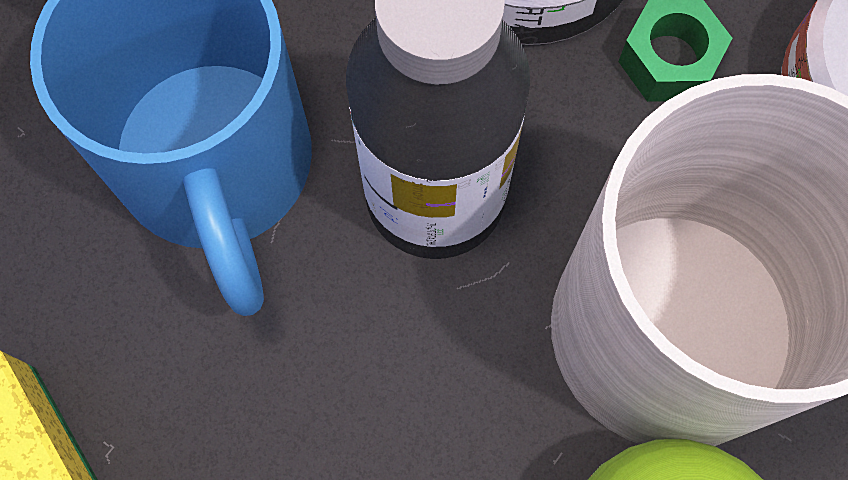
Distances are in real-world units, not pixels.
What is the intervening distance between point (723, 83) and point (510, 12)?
0.381ft

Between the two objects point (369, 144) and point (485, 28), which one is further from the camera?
point (369, 144)

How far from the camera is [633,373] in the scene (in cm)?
27.3

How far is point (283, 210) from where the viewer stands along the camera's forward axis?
14.29 inches

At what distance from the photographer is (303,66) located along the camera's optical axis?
38.4 centimetres

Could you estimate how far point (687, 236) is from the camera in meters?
0.361

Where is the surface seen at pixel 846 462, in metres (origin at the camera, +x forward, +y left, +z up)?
(0.342, -0.137, -0.072)

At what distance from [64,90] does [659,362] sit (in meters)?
0.190

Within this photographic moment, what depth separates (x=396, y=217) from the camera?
0.330 meters

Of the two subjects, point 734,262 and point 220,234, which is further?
point 734,262

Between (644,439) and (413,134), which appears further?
(644,439)

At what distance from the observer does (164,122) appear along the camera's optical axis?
1.225 ft

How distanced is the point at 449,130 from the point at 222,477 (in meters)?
0.147

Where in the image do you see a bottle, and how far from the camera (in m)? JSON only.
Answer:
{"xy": [437, 120], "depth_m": 0.264}

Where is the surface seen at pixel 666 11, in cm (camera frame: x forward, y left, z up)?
(37.1, -8.5, 8.0)

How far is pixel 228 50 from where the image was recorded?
0.366 m

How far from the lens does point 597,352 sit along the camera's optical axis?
29.1 cm

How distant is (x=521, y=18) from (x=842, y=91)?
10.8 cm
